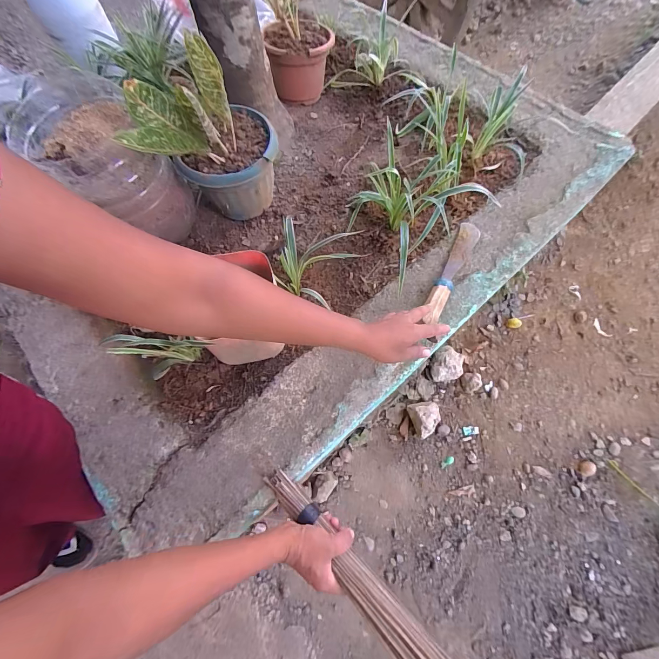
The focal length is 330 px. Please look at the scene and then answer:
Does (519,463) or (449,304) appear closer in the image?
(449,304)

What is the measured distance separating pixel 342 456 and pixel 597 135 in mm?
1078

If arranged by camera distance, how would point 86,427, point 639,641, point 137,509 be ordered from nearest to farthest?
point 137,509
point 86,427
point 639,641

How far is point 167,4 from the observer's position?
74.2cm

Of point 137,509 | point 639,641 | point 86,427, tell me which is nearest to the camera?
point 137,509

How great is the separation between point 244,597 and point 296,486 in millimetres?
741

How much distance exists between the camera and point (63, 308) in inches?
25.80

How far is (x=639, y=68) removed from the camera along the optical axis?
120.8 centimetres

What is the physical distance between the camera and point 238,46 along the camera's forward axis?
597 millimetres

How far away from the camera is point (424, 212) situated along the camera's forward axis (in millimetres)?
714

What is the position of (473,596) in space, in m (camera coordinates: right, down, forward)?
(0.406, 0.749, 0.914)

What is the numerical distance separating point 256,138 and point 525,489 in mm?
1197

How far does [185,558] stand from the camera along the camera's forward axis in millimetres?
342

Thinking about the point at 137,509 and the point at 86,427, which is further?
the point at 86,427

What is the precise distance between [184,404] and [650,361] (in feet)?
4.704

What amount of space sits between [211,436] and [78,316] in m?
0.374

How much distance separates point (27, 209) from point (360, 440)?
3.378 ft

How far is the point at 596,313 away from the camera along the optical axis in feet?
3.876

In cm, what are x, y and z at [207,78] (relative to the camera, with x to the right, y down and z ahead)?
(-18.4, -37.9, 49.2)

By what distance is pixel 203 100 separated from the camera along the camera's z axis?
523 mm

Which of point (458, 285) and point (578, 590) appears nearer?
point (458, 285)

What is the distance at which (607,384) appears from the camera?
3.593 ft

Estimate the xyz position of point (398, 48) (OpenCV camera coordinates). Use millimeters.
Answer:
(190, -777, 900)
